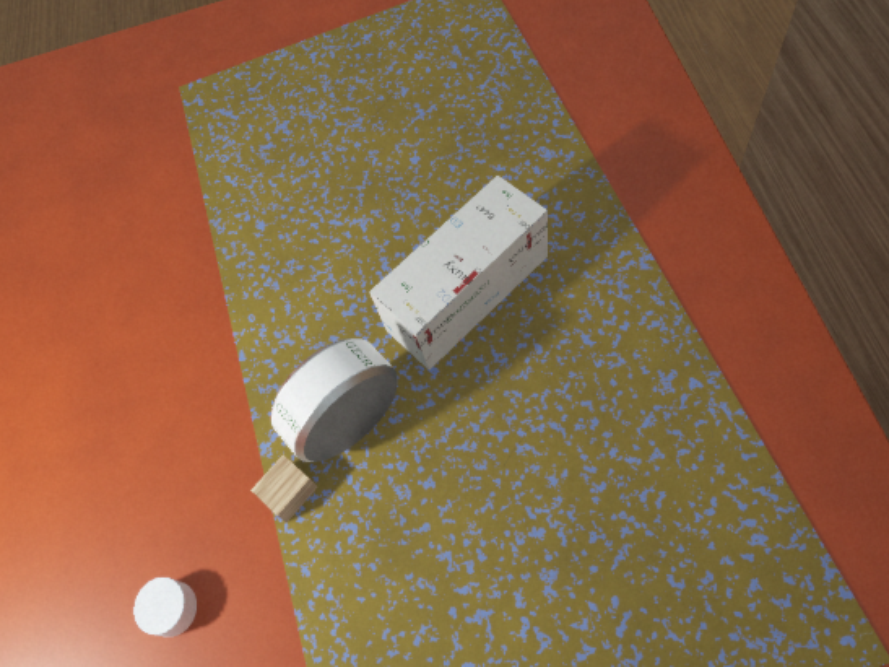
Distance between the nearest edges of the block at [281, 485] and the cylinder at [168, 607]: 7.3 cm
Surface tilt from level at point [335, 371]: 13°
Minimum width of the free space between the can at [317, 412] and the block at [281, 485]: 0.9 cm
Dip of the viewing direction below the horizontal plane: 64°
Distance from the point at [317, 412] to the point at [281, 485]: 7.6 cm
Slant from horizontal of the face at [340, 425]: 90°
